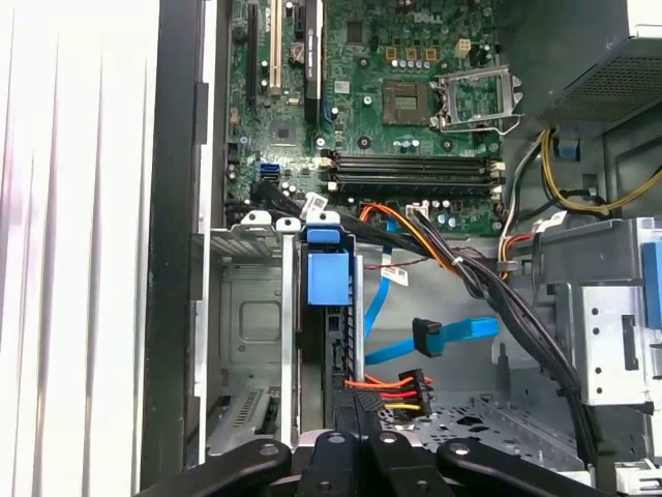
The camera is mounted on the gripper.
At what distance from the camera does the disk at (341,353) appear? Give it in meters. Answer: 0.214 meters.
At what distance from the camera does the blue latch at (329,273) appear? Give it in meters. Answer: 0.210 meters.
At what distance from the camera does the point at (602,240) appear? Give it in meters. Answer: 0.244 meters.
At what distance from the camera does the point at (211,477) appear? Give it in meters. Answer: 0.096 meters.
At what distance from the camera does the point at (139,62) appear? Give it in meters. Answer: 0.379 meters.
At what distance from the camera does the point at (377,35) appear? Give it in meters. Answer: 0.365 meters.
